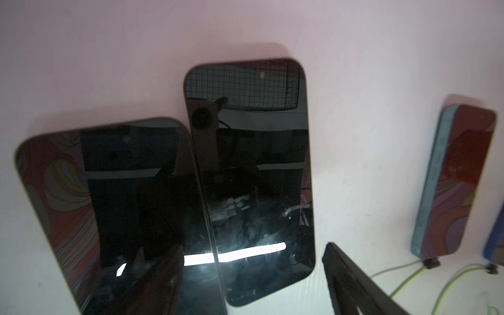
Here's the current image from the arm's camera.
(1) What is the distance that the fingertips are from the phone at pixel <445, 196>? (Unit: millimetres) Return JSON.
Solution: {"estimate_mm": 209}
